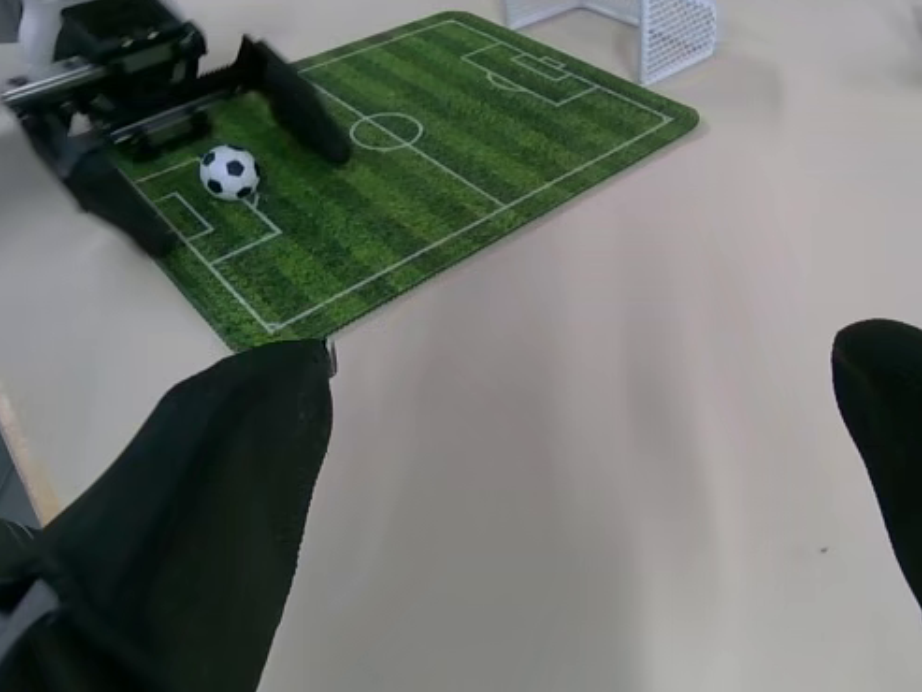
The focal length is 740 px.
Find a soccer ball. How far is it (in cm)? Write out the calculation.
Pixel: (227, 167)
Endpoints: (230, 146), (230, 201)
Span in pixels = 201 − 146 = 55 px
Real span ≈ 2.2 cm
Depth = focal length × real span / span in pixels = 740 × 2.2 / 55 = 29.6 cm
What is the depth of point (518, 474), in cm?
20.5
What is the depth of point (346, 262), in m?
0.273
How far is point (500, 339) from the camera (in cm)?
24.5
